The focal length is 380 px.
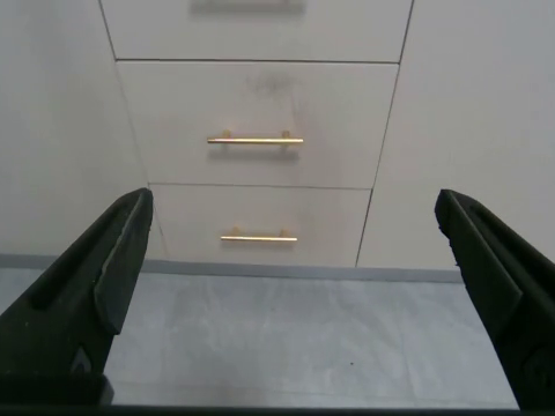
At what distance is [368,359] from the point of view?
787 mm

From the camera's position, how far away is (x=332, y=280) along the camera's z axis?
89.8 centimetres

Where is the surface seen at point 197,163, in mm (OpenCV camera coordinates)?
(-141, -78, 660)

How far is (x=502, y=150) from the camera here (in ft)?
2.047

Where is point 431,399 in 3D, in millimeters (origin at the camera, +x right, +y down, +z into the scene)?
(302, 376, 744)

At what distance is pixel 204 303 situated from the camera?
85.7 centimetres

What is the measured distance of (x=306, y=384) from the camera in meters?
0.760

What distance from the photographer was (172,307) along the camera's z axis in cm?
85.0

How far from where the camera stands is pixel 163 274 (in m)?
0.902

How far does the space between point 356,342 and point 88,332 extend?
2.631 feet

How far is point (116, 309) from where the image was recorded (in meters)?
0.091

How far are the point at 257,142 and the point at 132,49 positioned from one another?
0.740ft

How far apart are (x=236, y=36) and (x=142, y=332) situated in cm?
63.4

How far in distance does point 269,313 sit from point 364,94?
516 millimetres

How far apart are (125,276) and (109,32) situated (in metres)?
0.524

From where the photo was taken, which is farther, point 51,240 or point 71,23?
point 51,240

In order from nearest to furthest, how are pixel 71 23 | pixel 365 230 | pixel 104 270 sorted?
pixel 104 270 → pixel 71 23 → pixel 365 230

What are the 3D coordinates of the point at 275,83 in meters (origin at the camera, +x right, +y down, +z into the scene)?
(-0.003, -0.184, 0.558)

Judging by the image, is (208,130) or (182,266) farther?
(182,266)

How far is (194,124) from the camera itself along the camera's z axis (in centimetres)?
60.6

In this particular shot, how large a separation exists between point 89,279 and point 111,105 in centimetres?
57.0

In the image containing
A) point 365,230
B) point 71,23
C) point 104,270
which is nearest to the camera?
point 104,270

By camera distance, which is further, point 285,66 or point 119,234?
point 285,66
